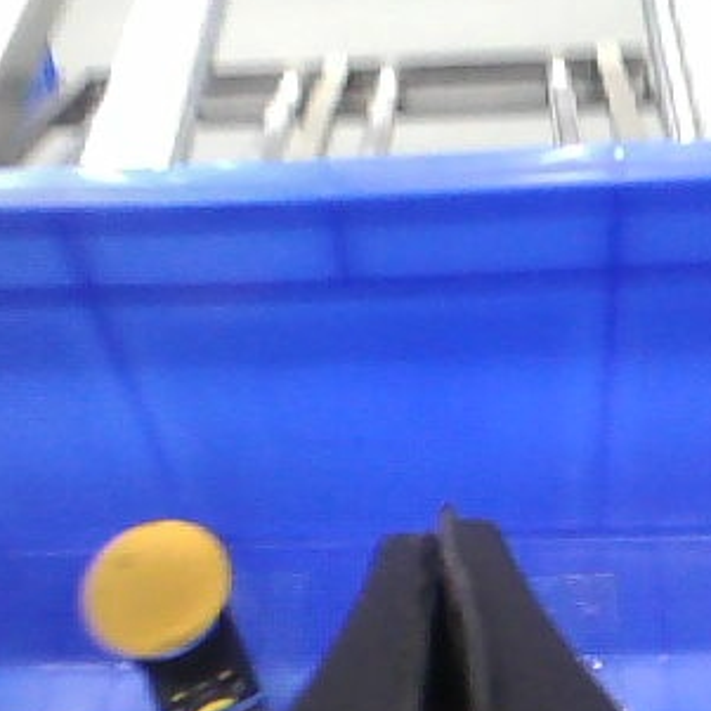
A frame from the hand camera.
The distance from the camera to the yellow button @ (154, 586) is 31.0cm.
In reality, the yellow button @ (154, 586) is 4.0cm wide.
